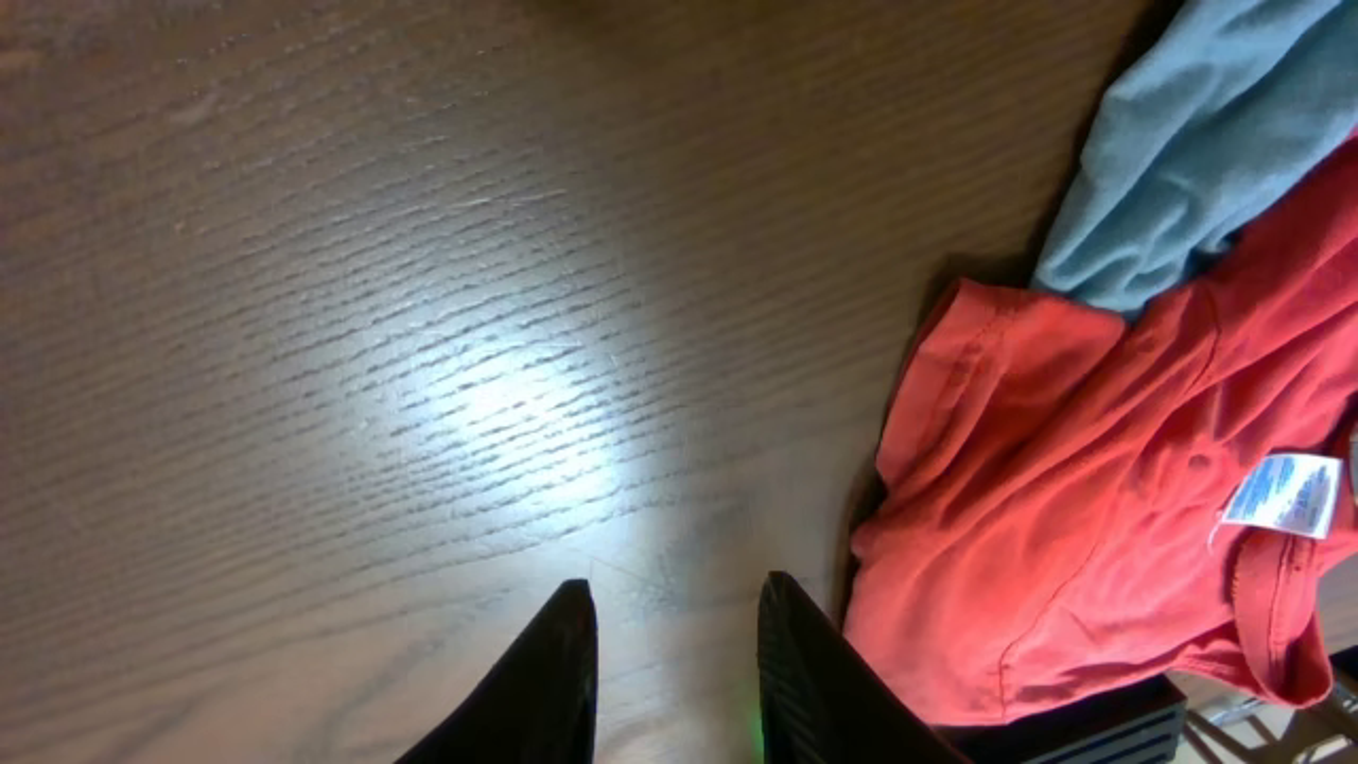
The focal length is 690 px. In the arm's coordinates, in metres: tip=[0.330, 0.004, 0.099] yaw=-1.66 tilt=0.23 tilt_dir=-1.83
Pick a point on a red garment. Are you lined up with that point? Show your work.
Red garment: at (1083, 425)
Spot straight below the gripper: (583, 328)
Offset right in the picture ~ 0.149 m
Offset up in the picture ~ -0.033 m
Picture right, in the arm's axes = (cos(yaw), sin(yaw)) = (cos(-1.66), sin(-1.66)) = (-0.089, -0.996)
Picture up, in the arm's axes = (-sin(yaw), cos(yaw)) = (0.996, -0.089)
Move = offset right * picture right + offset up * picture up = 0.149 * (-0.089, -0.996) + (-0.033) * (0.996, -0.089) = (-0.046, -0.145) m
Goal = tip + move = (0.330, 0.004) + (-0.046, -0.145) = (0.284, -0.141) m
Distance to move = sqrt((-0.046)**2 + (-0.145)**2) = 0.152 m
Lined up (within 0.02 m)? 0.152 >= 0.02, so no
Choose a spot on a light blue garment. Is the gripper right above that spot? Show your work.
Light blue garment: at (1227, 113)
Spot straight below the gripper: (583, 328)
Offset right in the picture ~ 0.181 m
Offset up in the picture ~ 0.055 m
Picture right, in the arm's axes = (cos(yaw), sin(yaw)) = (cos(-1.66), sin(-1.66)) = (-0.089, -0.996)
Picture up, in the arm's axes = (-sin(yaw), cos(yaw)) = (0.996, -0.089)
Move = offset right * picture right + offset up * picture up = 0.181 * (-0.089, -0.996) + 0.055 * (0.996, -0.089) = (0.039, -0.185) m
Goal = tip + move = (0.330, 0.004) + (0.039, -0.185) = (0.369, -0.181) m
Distance to move = sqrt(0.039**2 + (-0.185)**2) = 0.189 m
Lined up (within 0.02 m)? 0.189 >= 0.02, so no
